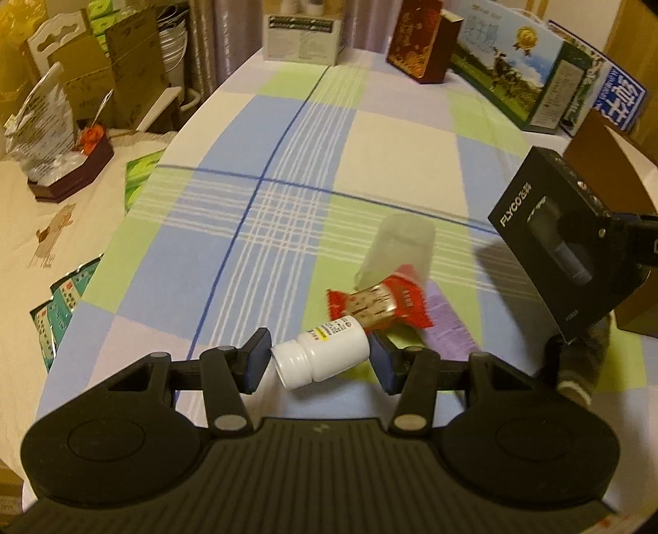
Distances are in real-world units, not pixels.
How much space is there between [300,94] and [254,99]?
6.6 centimetres

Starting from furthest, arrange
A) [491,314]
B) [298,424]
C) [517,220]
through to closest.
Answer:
[491,314], [517,220], [298,424]

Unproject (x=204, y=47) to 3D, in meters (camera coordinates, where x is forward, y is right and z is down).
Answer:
(1.124, -0.560, -1.022)

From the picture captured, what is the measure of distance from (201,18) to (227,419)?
1.559 metres

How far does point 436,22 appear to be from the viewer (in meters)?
0.354

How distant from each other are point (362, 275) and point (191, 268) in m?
0.138

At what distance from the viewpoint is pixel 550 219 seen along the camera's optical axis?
0.532ft

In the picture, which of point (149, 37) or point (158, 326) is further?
point (149, 37)

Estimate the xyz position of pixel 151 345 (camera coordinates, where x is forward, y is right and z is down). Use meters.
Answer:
(0.195, -0.124, 0.062)

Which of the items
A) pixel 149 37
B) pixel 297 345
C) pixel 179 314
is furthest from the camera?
pixel 149 37

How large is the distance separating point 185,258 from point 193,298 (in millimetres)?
39

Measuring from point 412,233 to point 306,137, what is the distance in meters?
0.167

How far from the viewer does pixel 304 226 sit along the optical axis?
268mm

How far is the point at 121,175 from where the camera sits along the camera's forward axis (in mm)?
654

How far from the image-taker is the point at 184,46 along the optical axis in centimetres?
101.6

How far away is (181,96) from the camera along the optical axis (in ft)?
3.733

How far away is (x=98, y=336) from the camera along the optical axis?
19.0 centimetres

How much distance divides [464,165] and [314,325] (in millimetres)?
275

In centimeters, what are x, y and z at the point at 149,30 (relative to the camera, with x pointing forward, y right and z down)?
(74.7, -63.2, -84.7)

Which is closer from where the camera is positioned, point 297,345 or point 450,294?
point 297,345

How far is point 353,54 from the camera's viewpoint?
1.677ft

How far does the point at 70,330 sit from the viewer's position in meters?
0.187

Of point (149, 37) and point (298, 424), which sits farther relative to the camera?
point (149, 37)
